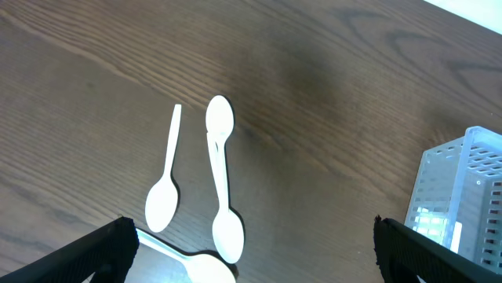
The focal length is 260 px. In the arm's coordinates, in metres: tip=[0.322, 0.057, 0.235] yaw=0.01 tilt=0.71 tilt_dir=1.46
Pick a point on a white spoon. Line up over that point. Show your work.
White spoon: pixel (227, 224)
Going straight down, the gripper lands at: (232, 214)
Error right in the picture ≈ -0.006 m
Error up in the picture ≈ -0.012 m
Picture right, in the arm's axes = (cos(yaw), sin(yaw)) = (cos(0.01), sin(0.01)) = (1.000, 0.010)
Picture up, in the arm's axes = (-sin(yaw), cos(yaw)) = (-0.010, 1.000)
Move = error right × picture right + error up × picture up = -0.006 × (1.000, 0.010) + (-0.012) × (-0.010, 1.000) = (-0.006, -0.012) m
Target = tip + move = (0.322, 0.057) + (-0.006, -0.012) = (0.316, 0.045) m
Length of the move = √((-0.006)² + (-0.012)²) = 0.013 m
Lined up already (within 0.02 m)? 0.013 < 0.02, so yes
